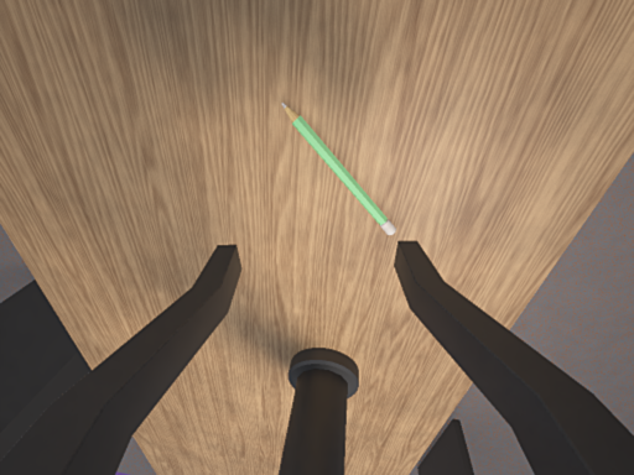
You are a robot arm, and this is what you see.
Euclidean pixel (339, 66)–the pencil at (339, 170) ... 68 mm
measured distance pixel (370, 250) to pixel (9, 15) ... 316 mm
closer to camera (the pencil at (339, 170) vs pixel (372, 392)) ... The pencil at (339, 170)
